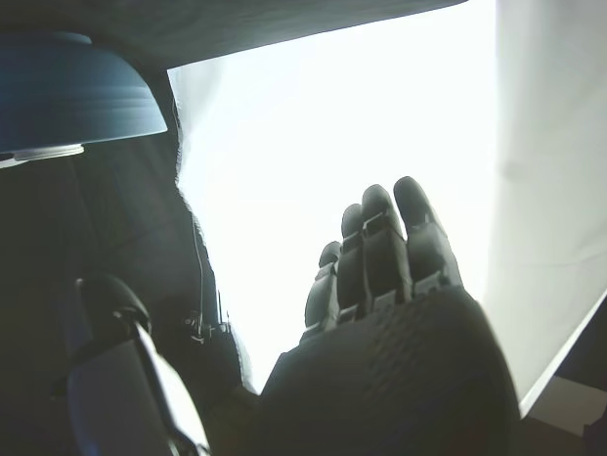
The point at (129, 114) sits 0.219 m from the camera.
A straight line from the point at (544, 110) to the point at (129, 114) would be 0.282 m long.
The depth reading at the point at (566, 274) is 0.224 m.
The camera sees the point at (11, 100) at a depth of 0.183 m.
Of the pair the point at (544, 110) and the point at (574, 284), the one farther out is the point at (574, 284).
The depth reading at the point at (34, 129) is 0.186 m.
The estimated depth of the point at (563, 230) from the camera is 0.211 m.
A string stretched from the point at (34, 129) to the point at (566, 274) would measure 0.382 m.
